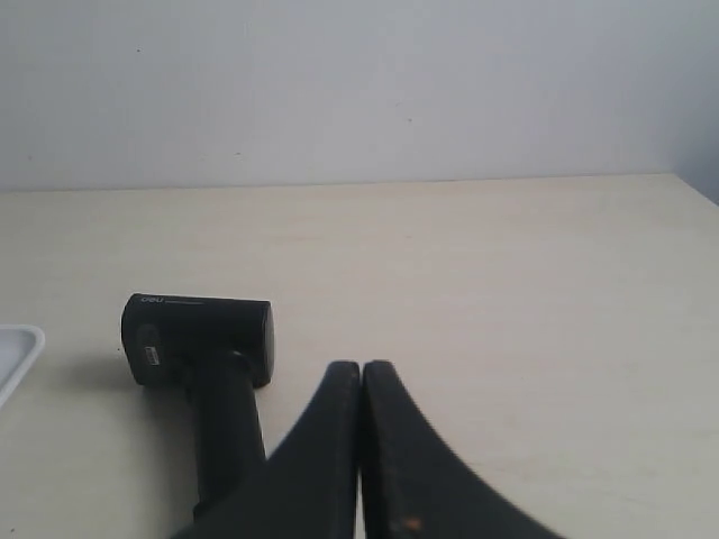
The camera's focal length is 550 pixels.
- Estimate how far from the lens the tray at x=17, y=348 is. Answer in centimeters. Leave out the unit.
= 43.0
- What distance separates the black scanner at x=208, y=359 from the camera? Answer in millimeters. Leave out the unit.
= 357
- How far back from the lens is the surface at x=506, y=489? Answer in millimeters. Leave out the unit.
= 320
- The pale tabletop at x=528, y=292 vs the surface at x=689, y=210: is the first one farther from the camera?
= nope
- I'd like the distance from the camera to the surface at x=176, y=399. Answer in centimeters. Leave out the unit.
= 38.3
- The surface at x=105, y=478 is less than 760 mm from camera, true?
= yep
